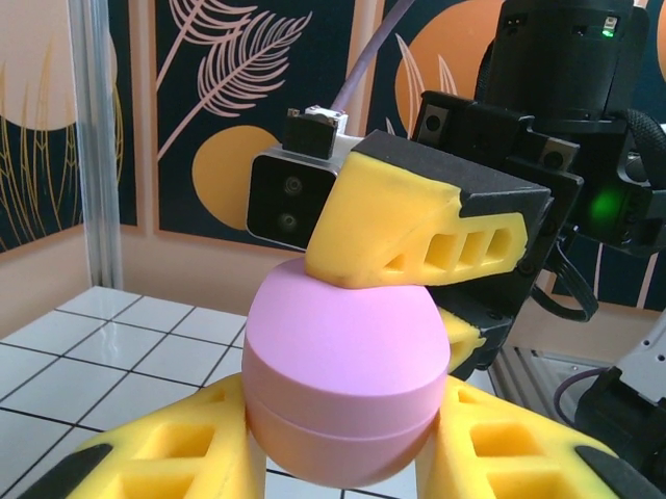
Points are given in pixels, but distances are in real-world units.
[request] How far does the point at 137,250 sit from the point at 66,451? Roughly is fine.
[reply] 423 mm
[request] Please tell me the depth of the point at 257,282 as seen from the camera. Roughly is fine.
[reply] 759 mm
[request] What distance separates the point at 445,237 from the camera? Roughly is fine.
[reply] 103 mm
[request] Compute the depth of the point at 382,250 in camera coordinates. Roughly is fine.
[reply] 92 mm
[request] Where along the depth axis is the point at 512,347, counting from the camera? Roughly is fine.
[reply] 731 mm
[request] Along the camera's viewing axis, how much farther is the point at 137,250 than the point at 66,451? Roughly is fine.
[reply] 356 mm
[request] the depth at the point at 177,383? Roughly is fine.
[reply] 533 mm
